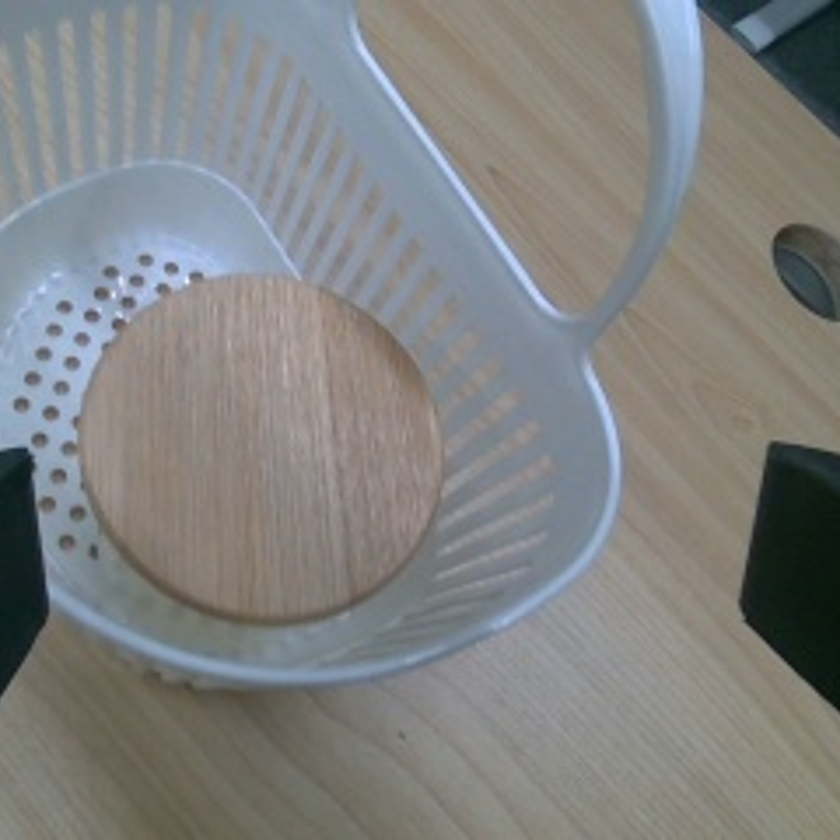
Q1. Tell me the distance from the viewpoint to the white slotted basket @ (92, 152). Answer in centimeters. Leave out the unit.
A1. 21.1

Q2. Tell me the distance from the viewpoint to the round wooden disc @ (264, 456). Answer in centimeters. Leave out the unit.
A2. 13.7

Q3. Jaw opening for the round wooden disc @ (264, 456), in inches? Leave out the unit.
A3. 2.6

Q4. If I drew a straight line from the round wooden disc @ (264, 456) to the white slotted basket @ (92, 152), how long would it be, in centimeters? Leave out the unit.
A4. 12.2

